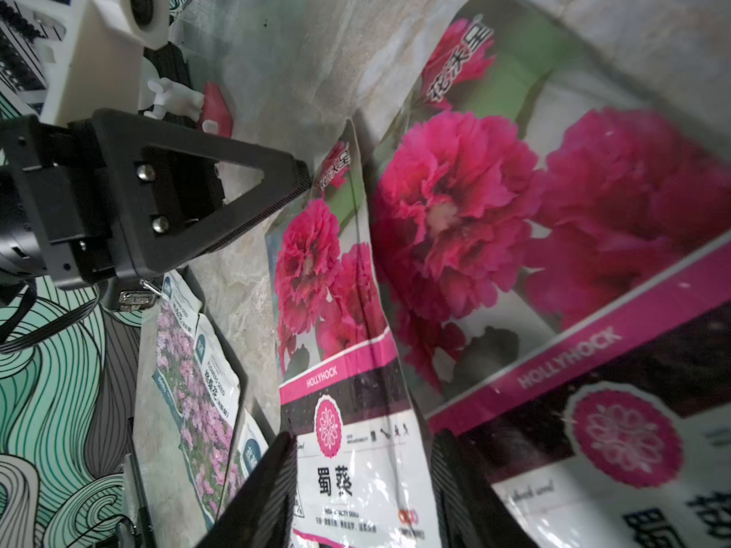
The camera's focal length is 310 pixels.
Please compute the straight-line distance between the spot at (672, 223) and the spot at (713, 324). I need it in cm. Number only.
2.3

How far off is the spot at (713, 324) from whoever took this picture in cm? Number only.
7.4

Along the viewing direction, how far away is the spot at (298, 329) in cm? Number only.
16.4

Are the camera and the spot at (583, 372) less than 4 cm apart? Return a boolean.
False

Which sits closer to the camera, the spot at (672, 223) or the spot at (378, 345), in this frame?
spot at (672, 223)

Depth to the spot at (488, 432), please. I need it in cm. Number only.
10.8

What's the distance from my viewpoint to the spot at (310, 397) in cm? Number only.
15.1

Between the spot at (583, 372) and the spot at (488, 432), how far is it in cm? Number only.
3.6

